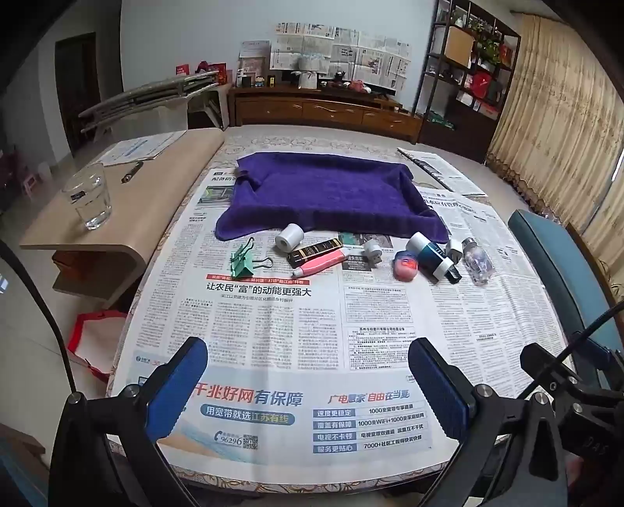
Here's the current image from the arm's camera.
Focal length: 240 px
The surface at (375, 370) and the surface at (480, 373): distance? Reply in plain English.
Close to 0.16 m.
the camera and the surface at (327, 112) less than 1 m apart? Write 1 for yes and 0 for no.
0
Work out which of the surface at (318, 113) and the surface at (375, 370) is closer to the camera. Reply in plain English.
the surface at (375, 370)
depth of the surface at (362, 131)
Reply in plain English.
1.98 m, roughly.
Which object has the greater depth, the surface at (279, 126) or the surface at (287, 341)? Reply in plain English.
Looks like the surface at (279, 126).
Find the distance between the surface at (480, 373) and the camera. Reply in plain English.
0.23 m, roughly.
